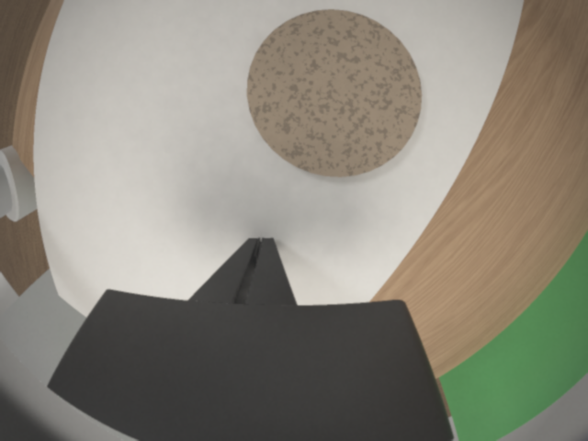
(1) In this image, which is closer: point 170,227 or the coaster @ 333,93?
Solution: coaster @ 333,93
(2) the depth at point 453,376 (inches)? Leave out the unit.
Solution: 13.1
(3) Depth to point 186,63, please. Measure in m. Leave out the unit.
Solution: 0.101
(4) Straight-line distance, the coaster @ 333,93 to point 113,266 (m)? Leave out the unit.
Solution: 0.220
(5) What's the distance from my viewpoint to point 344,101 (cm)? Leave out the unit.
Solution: 10.4
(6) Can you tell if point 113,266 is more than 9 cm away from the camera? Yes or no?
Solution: yes
